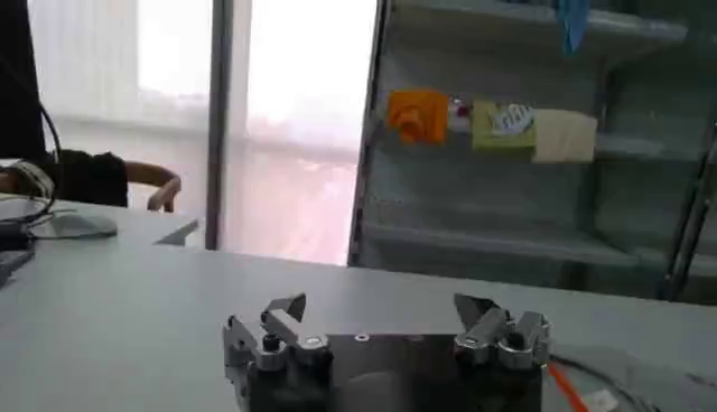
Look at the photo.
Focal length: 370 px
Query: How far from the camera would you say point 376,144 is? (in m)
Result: 1.500 metres
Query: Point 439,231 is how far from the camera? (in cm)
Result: 121.9 centimetres
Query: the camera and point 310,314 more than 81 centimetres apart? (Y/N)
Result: N
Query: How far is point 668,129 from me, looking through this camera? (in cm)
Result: 115.2 centimetres
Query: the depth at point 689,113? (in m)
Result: 1.086 metres
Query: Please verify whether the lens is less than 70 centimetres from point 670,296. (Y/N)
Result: N
